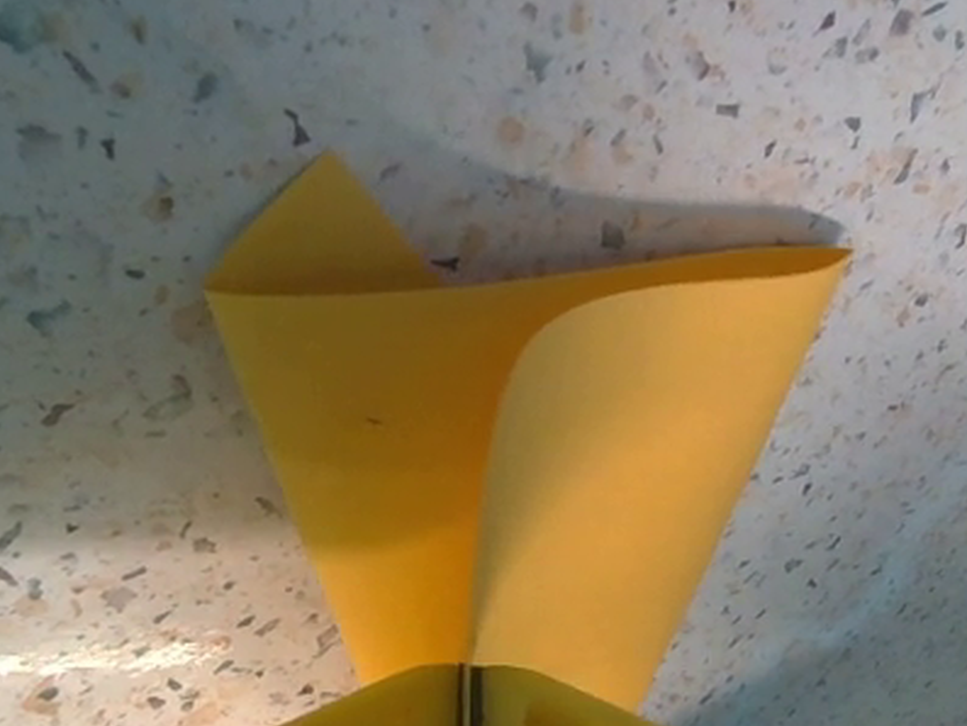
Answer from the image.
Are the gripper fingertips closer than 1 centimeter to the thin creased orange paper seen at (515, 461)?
no
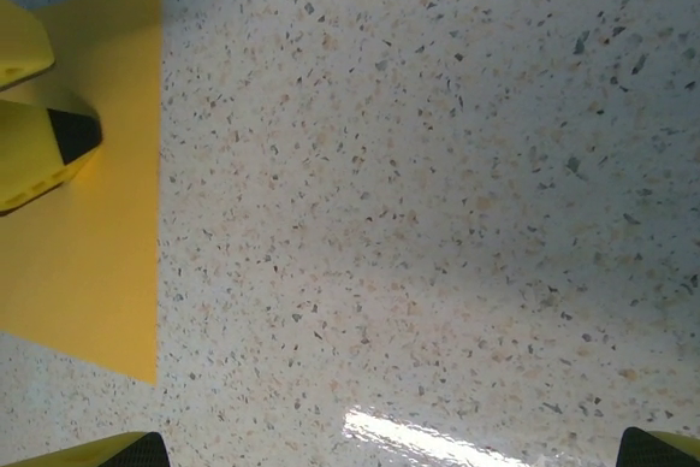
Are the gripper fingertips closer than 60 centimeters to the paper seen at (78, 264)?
yes
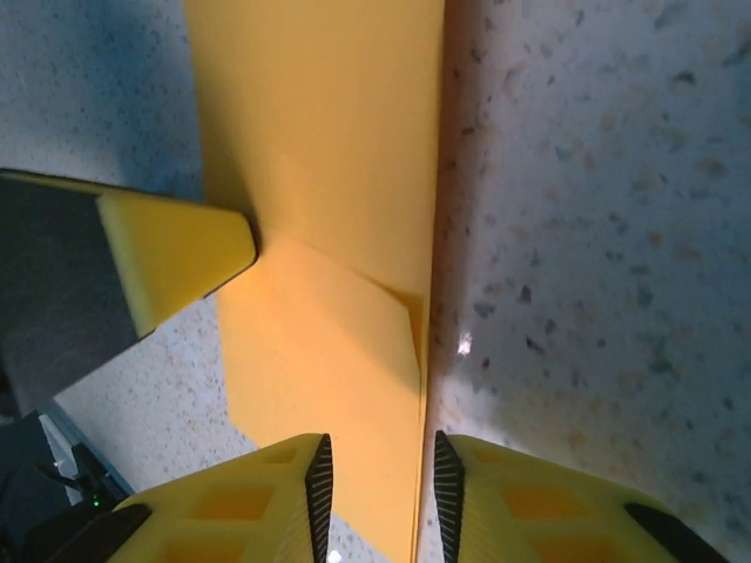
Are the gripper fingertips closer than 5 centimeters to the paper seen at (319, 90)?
no
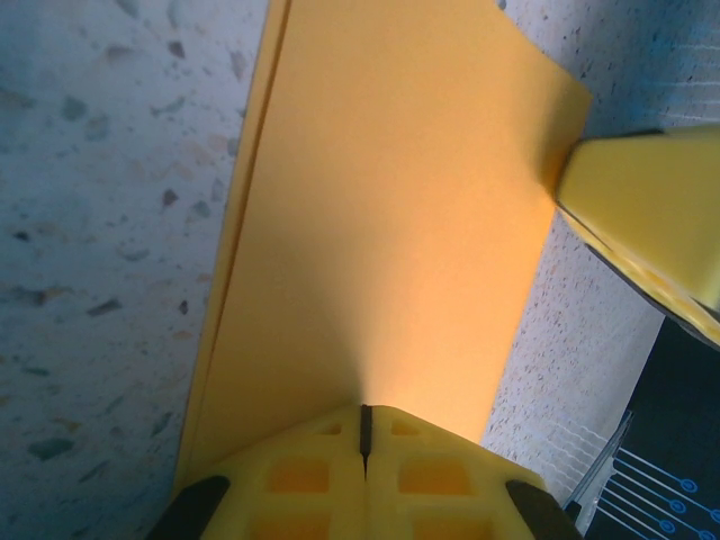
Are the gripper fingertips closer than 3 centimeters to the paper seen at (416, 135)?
no
